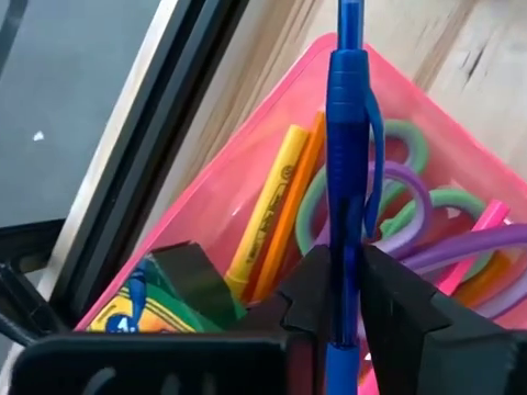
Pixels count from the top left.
Q: In a selfie-style mirrored version of this photo, is the blue pen seen at (x=348, y=132) on the left side?
A: Yes.
Q: Sorting detections by x descending, would the blue pen seen at (x=348, y=132) come before or after an object sitting exactly at the image centre?
A: Before.
Q: If a torch held at the camera lights two identical objects, which ends up lit more strongly, the blue pen seen at (x=348, y=132) or the yellow pencil seen at (x=269, y=203)?
A: The blue pen.
